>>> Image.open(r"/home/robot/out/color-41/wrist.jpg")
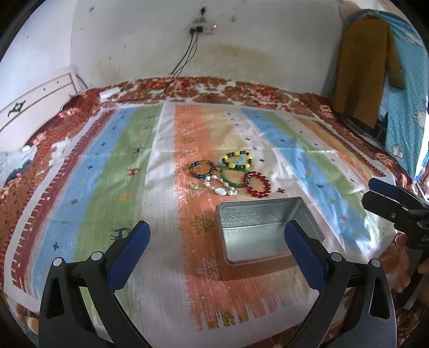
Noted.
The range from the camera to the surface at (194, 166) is 39.2cm.
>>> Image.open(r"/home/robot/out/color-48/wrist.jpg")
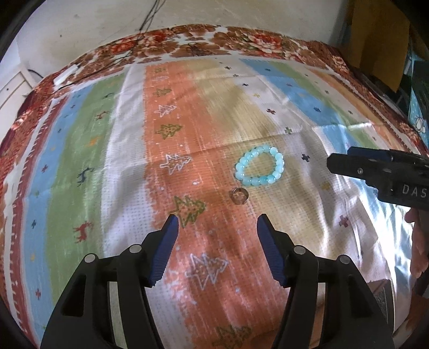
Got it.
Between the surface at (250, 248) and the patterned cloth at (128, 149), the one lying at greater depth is the patterned cloth at (128, 149).
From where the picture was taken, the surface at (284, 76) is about 42.1cm away.
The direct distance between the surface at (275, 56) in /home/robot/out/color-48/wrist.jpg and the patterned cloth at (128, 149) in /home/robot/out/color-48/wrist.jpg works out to 73.3cm.
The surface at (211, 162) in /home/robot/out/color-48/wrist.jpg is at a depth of 21.7cm.
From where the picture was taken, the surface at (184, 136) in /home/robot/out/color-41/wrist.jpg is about 50.1cm away.
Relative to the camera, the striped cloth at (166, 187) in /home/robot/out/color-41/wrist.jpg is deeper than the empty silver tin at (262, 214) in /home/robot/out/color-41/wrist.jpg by 6.8cm.
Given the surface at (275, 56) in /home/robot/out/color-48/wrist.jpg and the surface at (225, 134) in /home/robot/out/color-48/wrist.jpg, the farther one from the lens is the surface at (275, 56) in /home/robot/out/color-48/wrist.jpg.
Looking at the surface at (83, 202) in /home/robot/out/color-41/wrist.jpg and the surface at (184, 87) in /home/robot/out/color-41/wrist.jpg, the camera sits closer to the surface at (83, 202) in /home/robot/out/color-41/wrist.jpg.
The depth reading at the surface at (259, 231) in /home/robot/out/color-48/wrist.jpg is 11.1cm.
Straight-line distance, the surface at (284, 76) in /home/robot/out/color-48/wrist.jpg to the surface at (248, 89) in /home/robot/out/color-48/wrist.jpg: 20.8cm.
